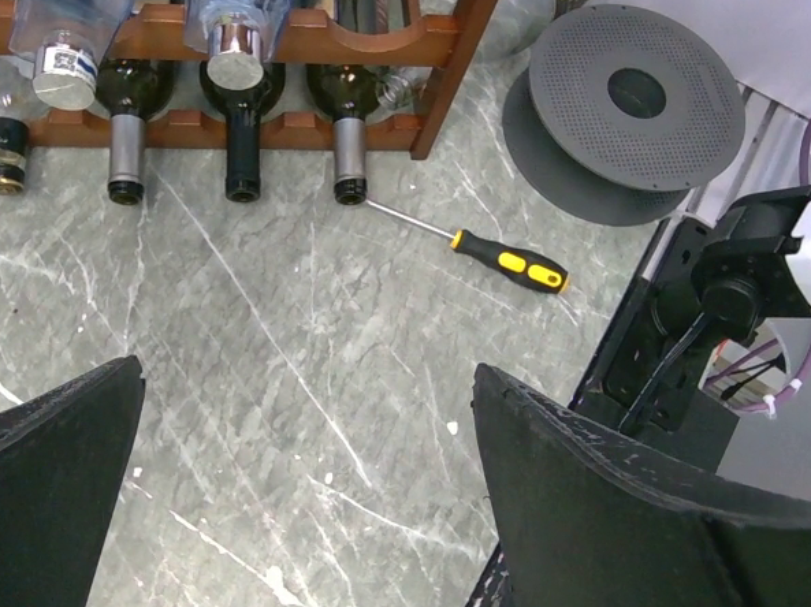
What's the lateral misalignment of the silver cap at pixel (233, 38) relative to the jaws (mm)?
Best guess: 55 mm to the left.

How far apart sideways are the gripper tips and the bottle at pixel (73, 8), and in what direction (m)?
Approximately 0.150 m to the left.

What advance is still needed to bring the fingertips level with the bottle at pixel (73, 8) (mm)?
About 275 mm, forward only.

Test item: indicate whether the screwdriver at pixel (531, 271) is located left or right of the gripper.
Right, as far as I can tell.

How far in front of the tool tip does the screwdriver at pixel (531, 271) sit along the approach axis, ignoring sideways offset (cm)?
Roughly 25.5 cm.

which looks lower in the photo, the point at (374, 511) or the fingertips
The point at (374, 511) is lower in the photo.

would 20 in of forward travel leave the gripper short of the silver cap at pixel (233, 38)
no

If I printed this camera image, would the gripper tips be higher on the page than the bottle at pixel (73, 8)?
No.

